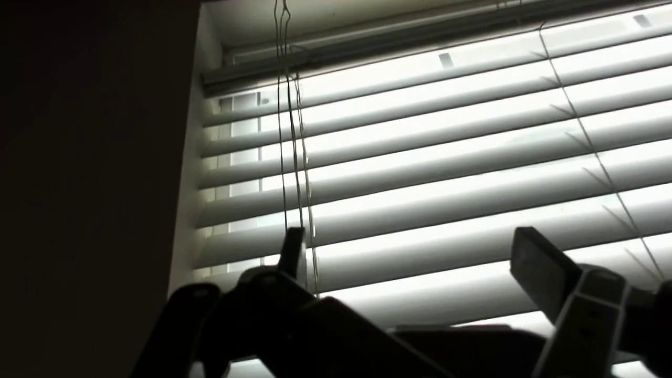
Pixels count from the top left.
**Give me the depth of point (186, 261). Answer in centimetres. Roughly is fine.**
about 35 centimetres

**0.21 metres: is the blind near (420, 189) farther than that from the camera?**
yes

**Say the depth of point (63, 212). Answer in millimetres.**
about 361 millimetres

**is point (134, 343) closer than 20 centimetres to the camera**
no

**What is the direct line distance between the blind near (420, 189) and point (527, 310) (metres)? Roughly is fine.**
about 0.14 metres

